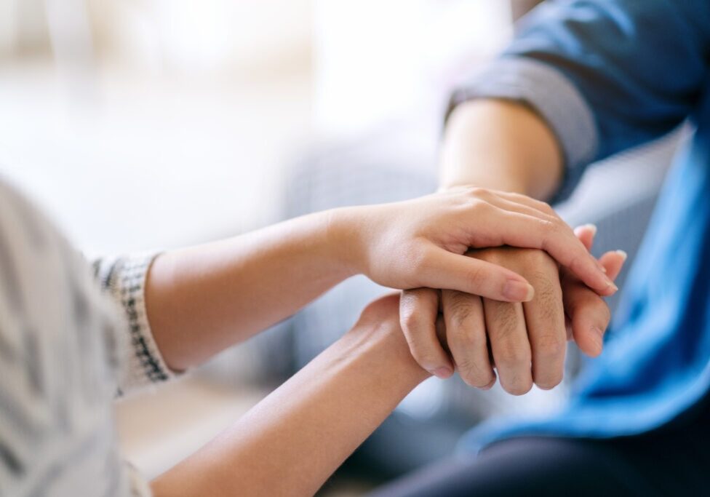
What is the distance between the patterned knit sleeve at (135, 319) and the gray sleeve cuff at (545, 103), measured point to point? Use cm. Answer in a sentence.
The Euclidean distance from the patterned knit sleeve at (135, 319) to the gray sleeve cuff at (545, 103) measures 30.3 centimeters.
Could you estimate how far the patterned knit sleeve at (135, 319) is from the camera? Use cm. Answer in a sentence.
The estimated depth of the patterned knit sleeve at (135, 319) from the camera is 61.2 centimeters.
